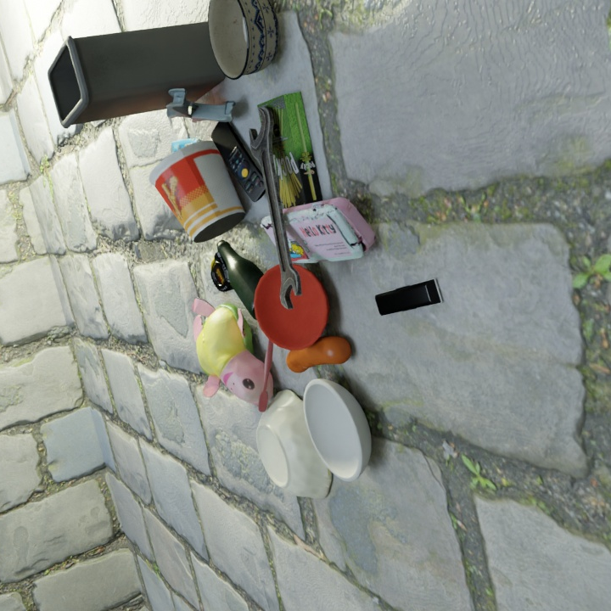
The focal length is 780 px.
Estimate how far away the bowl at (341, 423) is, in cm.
109.4
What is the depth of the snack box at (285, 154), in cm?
103.4
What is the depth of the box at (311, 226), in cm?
99.0
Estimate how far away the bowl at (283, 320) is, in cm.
108.8
